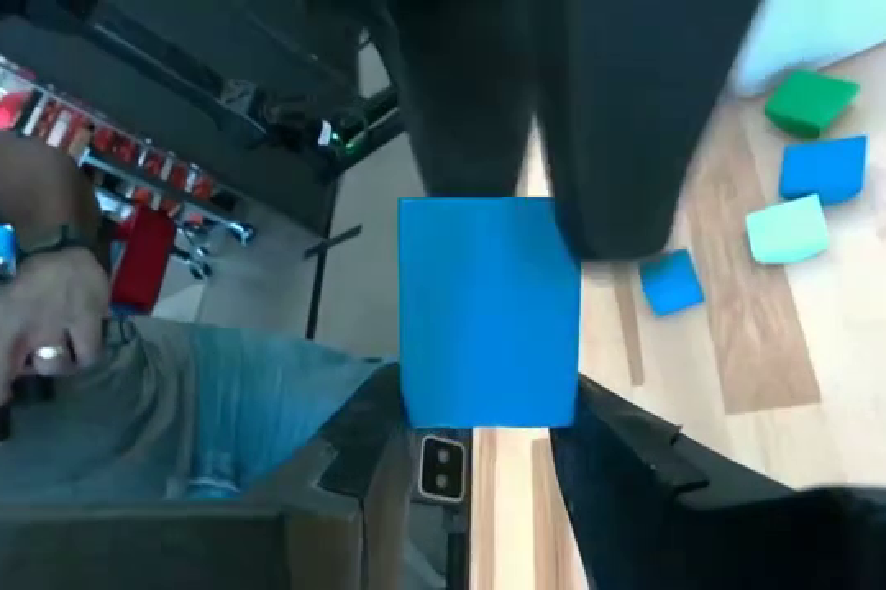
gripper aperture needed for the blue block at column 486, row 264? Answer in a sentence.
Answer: The real-world width of the blue block at column 486, row 264 is close to 2.9 centimetres.
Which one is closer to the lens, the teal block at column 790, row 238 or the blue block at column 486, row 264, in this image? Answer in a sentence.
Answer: Between the teal block at column 790, row 238 and the blue block at column 486, row 264, the one closer to the camera is the blue block.
